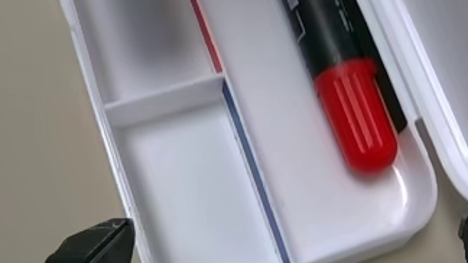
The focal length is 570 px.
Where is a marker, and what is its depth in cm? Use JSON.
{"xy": [341, 70], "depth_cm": 16.7}
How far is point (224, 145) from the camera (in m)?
0.171
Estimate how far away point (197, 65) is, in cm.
17.8
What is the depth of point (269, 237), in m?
0.164
